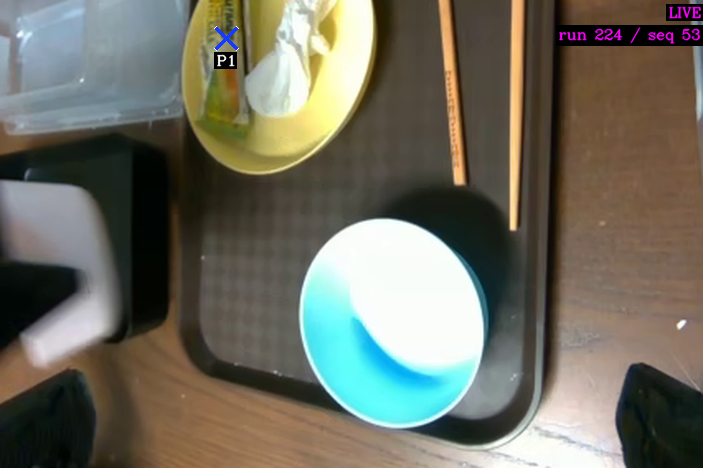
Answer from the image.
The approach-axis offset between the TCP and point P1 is 37.1 cm.
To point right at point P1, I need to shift 9.6 cm to the left and 2.5 cm up.
